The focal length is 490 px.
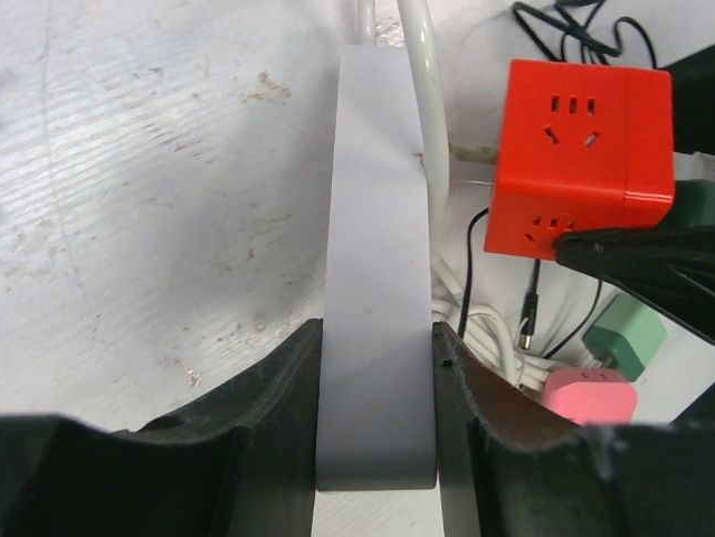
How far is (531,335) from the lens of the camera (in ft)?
0.970

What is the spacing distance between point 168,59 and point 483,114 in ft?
0.513

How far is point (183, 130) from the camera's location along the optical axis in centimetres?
20.9

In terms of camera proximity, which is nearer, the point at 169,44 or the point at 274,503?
the point at 274,503

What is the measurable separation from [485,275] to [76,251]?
0.667 feet

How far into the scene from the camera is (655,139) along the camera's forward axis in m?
0.157

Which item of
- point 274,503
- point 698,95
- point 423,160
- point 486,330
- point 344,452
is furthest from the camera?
point 486,330

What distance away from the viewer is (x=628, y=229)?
6.51 inches

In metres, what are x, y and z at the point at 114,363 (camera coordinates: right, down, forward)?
(-0.104, 0.041, 0.215)

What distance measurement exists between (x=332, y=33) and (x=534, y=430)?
208 millimetres

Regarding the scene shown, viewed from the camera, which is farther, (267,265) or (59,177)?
(267,265)

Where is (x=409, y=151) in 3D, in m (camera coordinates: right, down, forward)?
(0.017, -0.038, 0.158)

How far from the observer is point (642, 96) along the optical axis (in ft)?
0.537

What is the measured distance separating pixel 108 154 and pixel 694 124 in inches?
9.59

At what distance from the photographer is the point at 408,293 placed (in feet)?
0.449

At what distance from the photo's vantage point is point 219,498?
6.3cm

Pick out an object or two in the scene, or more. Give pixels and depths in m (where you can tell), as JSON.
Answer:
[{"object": "cube", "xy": [579, 145], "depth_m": 0.160}, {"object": "strip", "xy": [378, 224], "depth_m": 0.147}, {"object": "metal prong", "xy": [473, 151]}]

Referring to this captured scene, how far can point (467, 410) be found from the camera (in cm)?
7.9
